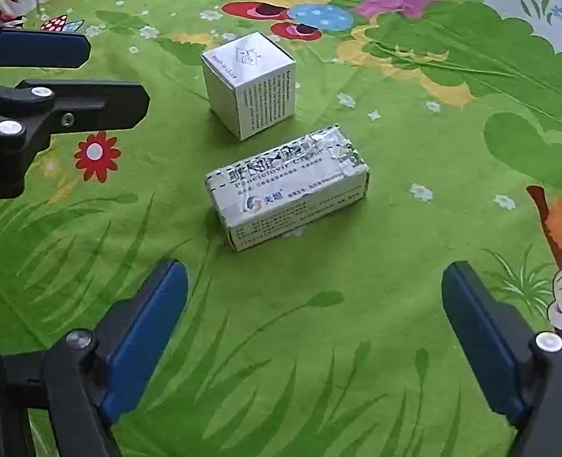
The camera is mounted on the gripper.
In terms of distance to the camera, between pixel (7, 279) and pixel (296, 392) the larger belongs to pixel (7, 279).
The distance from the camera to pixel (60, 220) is 0.197 m.
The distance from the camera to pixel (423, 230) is 0.187 m.
